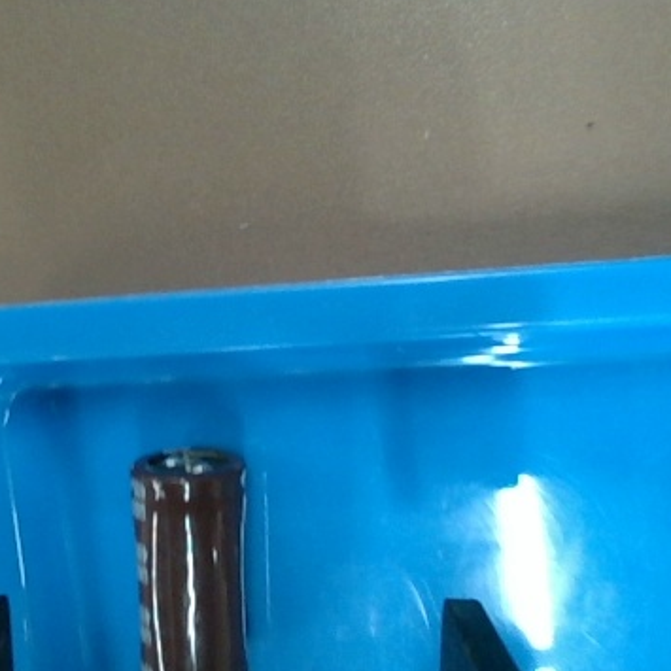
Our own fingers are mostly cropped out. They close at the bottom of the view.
distance from fingertips to the blue tray located at [617, 452] (metres): 0.108
side offset from the gripper to the dark brown cylindrical capacitor located at [188, 490] (metres): left: 0.010
tool-frame up/down offset to the dark brown cylindrical capacitor located at [188, 490] (metres): up: 0.029
end effector to the dark brown cylindrical capacitor located at [188, 490] axial (metres): 0.017
